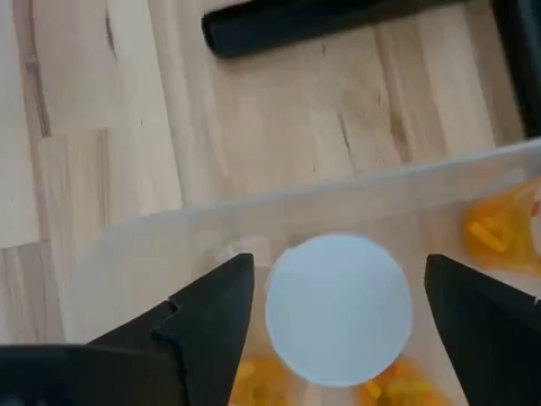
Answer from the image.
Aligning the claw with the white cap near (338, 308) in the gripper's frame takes 0.3 centimetres left and 1.0 centimetres down.
